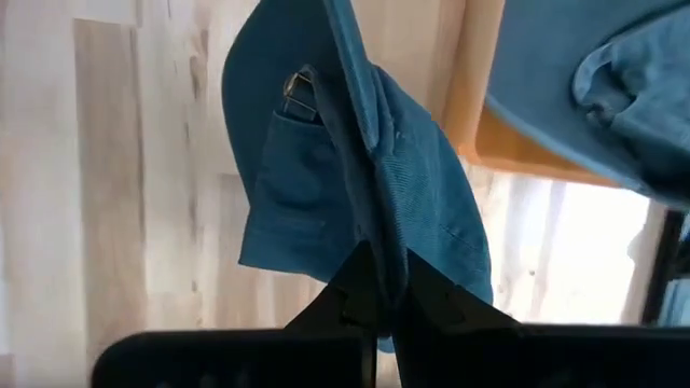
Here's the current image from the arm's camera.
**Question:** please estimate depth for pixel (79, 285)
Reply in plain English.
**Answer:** That's 279 millimetres.

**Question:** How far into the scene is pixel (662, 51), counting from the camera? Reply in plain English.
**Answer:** Pixel (662, 51) sits about 255 millimetres away.

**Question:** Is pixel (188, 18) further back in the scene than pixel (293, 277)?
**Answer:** No.

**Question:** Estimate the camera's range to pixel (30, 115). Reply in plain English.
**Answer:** Roughly 250 millimetres.

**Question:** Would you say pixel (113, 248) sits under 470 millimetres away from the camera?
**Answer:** Yes.

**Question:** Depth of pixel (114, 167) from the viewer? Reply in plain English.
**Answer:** The camera is 266 millimetres from pixel (114, 167).

